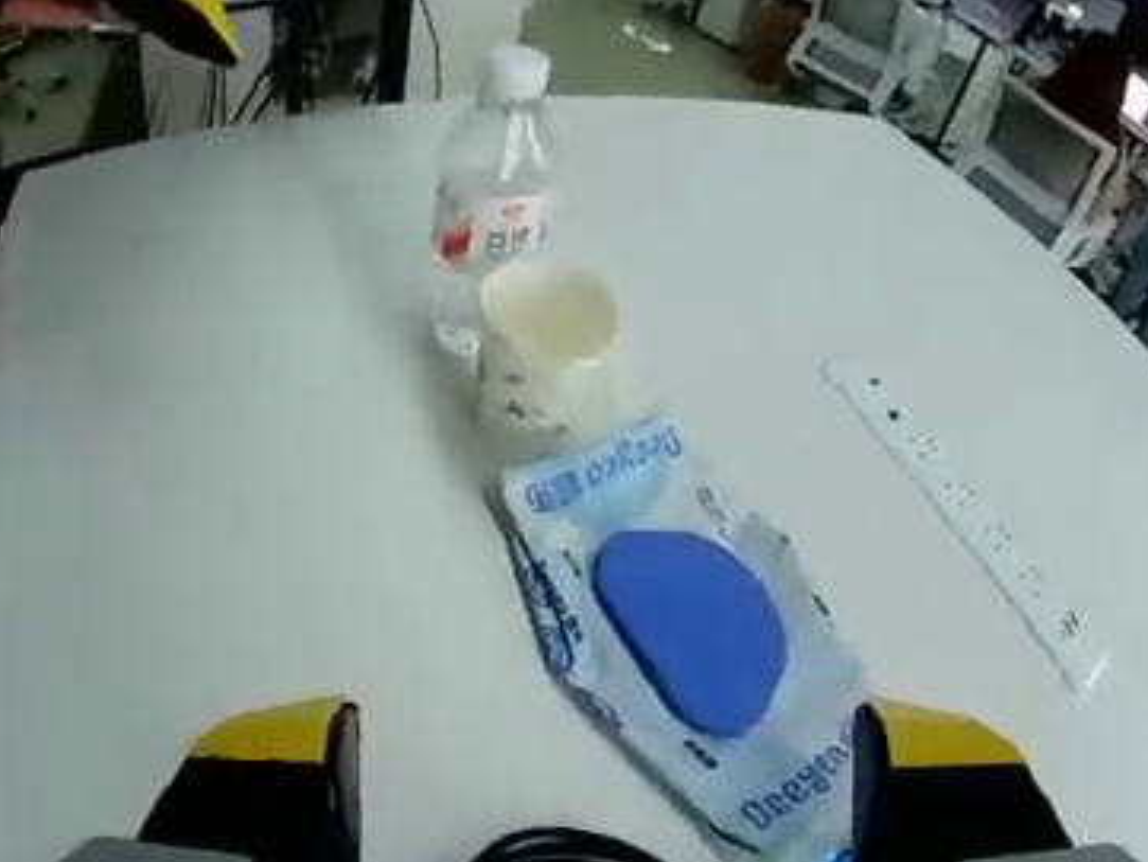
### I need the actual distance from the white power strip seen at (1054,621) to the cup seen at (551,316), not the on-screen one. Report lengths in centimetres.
36.7

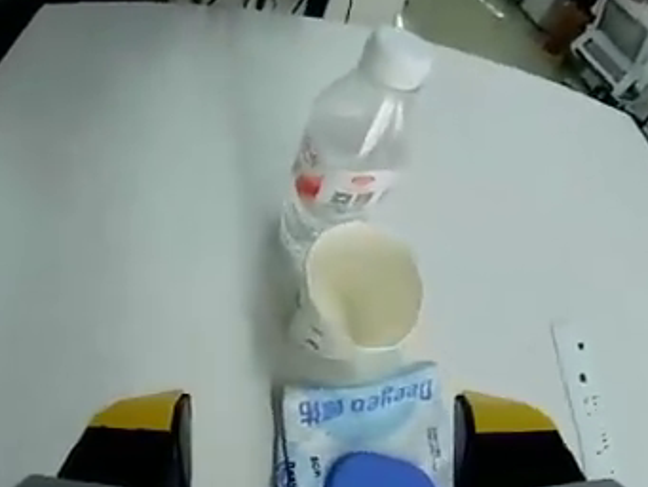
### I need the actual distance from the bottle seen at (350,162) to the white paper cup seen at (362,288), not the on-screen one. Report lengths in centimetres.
6.6

